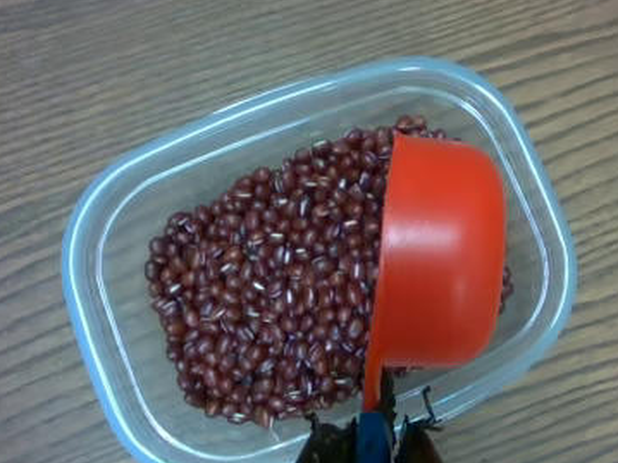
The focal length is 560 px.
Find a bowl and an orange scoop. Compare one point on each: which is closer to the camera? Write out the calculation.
Bowl: pixel (214, 455), depth: about 17.4 cm
Orange scoop: pixel (436, 300), depth: about 12.3 cm
Comparison: 12.3 < 17.4
Closer: orange scoop
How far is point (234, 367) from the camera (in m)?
0.21
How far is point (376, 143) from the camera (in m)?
0.21
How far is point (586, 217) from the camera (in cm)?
26.4
